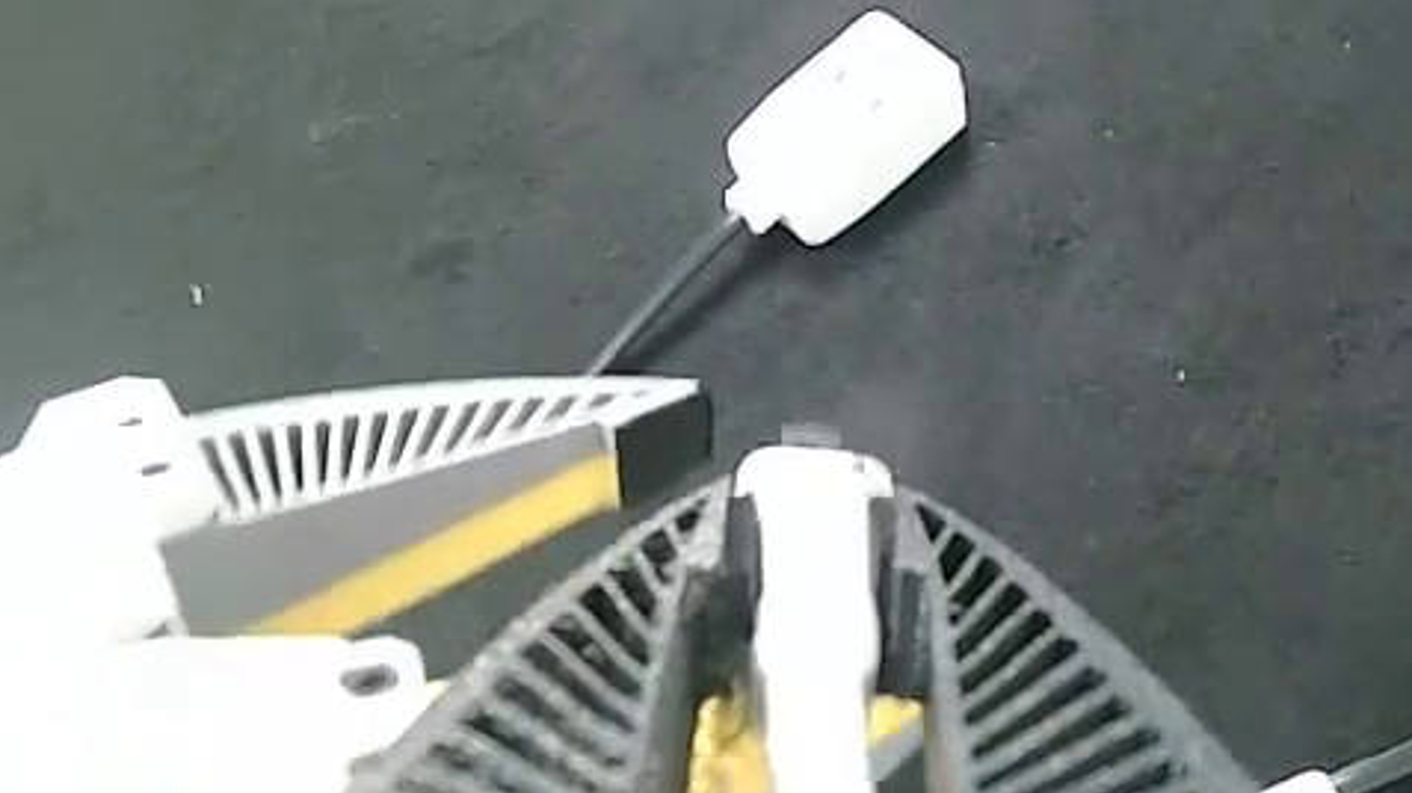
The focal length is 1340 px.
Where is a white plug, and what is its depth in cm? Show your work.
Position in the image: (862, 113)
Edge pixels: (743, 218), (939, 47)
Apparent span = √((939 - 743)² + (218 - 47)²) = 260 px
True span ≈ 5.6 cm
Distance from the camera = focal length · true span / apparent span = 1340 · 5.6 / 260 = 28.9 cm
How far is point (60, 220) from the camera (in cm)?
33.6
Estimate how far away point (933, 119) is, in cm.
29.5
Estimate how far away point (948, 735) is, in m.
0.10
